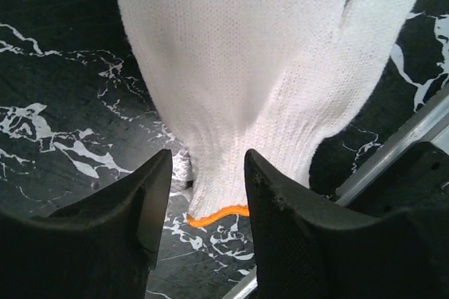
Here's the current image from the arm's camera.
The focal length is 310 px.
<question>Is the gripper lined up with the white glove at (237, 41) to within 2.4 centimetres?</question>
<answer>Nope.</answer>
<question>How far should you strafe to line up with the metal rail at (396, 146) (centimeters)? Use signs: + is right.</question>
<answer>11.6</answer>
